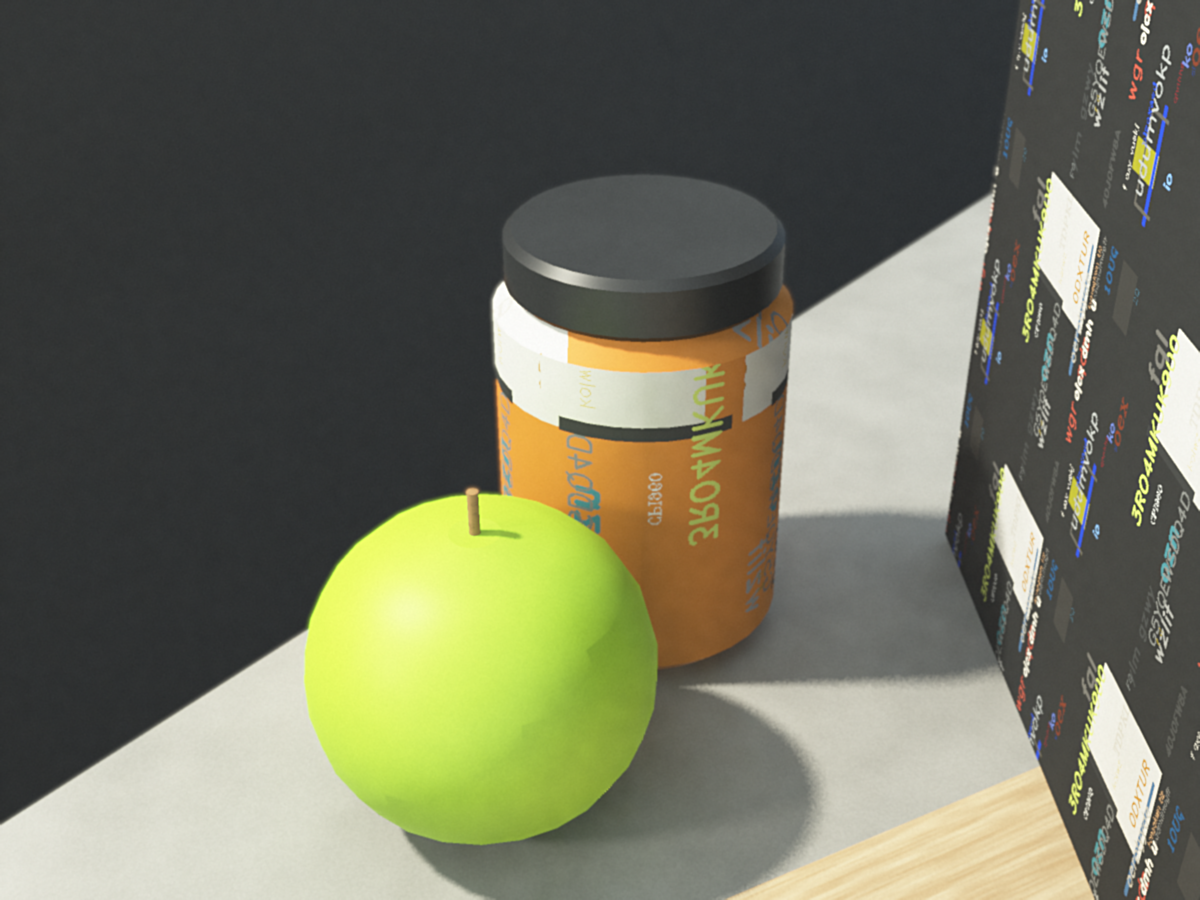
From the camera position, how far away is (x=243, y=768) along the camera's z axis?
0.35 meters

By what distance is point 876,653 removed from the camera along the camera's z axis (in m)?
0.39

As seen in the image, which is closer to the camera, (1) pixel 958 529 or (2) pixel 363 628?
(2) pixel 363 628

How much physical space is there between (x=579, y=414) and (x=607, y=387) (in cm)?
1.1

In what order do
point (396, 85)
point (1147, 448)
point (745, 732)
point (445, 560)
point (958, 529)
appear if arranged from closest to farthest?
1. point (1147, 448)
2. point (445, 560)
3. point (745, 732)
4. point (958, 529)
5. point (396, 85)

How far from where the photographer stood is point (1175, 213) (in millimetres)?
265

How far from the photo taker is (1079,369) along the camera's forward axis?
1.036 ft

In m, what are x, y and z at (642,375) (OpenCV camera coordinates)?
(0.009, -0.016, 0.328)

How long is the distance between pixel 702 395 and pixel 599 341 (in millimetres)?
26

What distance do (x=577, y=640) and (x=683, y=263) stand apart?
0.289 feet

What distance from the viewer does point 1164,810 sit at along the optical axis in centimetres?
27.6

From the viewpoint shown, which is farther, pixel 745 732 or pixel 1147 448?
pixel 745 732

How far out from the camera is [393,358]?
0.74 metres

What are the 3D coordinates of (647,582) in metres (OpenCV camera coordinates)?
(0.011, 0.032, 0.358)

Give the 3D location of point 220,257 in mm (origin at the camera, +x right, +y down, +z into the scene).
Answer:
(-161, -82, 634)

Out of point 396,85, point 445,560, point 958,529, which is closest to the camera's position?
point 445,560

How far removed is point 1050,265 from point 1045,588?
7.3 cm

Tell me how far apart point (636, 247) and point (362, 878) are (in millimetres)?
151

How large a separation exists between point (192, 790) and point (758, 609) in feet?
0.47

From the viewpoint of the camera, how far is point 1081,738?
1.049 ft

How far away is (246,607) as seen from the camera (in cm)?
71.7

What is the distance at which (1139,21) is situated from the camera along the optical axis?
0.28 metres
